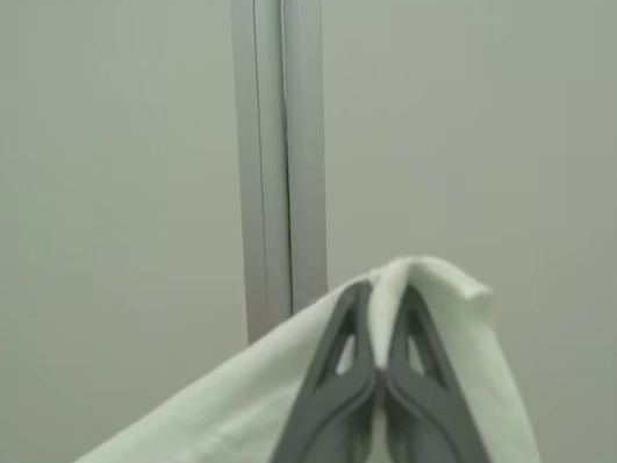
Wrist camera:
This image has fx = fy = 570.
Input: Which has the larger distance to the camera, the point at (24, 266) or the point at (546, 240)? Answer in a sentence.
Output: Depth comparison of the point at (24, 266) and the point at (546, 240): the farther is the point at (24, 266).
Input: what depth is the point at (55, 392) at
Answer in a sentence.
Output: Looking through the camera, the point at (55, 392) is about 55.3 cm away.
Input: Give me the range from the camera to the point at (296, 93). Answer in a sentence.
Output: The point at (296, 93) has a depth from the camera of 47.6 cm.
